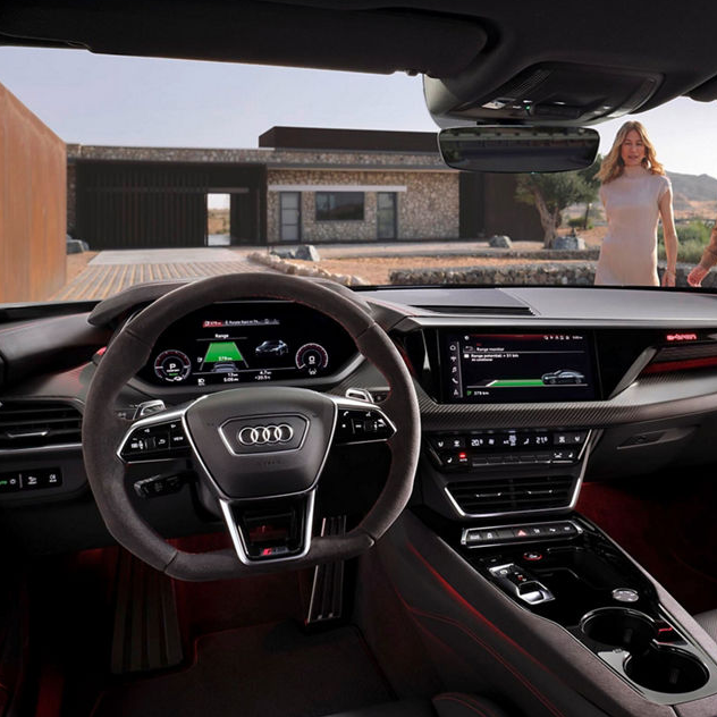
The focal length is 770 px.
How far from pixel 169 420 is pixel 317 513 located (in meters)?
0.86

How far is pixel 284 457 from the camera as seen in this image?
140 cm

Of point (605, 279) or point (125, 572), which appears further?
point (605, 279)

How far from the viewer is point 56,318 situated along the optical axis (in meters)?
2.11

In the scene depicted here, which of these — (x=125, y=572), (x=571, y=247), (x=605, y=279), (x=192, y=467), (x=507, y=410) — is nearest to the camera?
(x=192, y=467)

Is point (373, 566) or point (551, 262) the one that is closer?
point (373, 566)

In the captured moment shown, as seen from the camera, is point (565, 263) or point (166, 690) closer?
point (166, 690)

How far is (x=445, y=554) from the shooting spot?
1968 millimetres

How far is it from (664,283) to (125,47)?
213 centimetres

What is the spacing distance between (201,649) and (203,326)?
3.69 feet

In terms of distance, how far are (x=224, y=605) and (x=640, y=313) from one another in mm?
1651

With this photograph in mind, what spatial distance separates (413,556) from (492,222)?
2.24m

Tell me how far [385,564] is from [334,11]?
1504 mm

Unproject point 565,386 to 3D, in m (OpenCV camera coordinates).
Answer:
(0.59, 0.08, 2.15)

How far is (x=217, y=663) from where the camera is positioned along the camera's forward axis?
2.36 m

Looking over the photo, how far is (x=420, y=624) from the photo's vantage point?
79.9 inches

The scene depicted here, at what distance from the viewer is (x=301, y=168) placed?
5.63m

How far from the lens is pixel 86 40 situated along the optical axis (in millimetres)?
1597

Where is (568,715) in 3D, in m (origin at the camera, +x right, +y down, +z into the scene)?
(0.40, 0.67, 1.42)

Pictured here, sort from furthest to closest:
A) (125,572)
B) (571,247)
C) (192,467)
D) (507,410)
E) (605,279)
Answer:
(571,247) > (605,279) > (125,572) > (507,410) > (192,467)

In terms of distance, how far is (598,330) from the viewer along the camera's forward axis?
219cm

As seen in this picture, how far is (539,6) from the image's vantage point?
1.51 metres

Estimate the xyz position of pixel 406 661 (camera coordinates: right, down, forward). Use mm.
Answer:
(139, 873, 2179)
